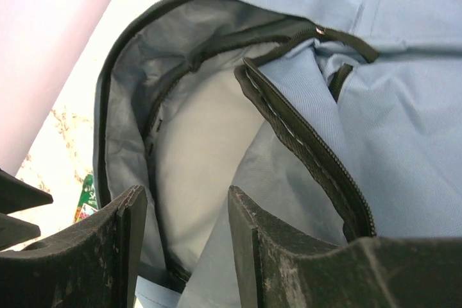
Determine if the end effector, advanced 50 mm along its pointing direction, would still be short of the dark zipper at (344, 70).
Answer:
yes
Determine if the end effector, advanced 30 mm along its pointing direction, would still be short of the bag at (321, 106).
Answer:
yes
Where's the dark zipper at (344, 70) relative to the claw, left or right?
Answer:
right
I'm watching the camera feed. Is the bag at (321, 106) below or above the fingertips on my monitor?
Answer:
above
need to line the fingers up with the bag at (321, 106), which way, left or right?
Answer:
right
